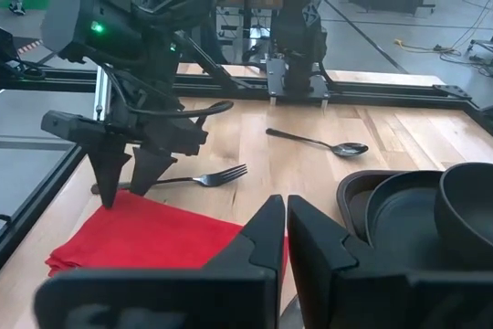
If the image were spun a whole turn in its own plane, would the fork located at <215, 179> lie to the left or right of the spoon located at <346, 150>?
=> Left
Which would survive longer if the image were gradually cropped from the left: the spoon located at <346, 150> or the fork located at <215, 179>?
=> The spoon
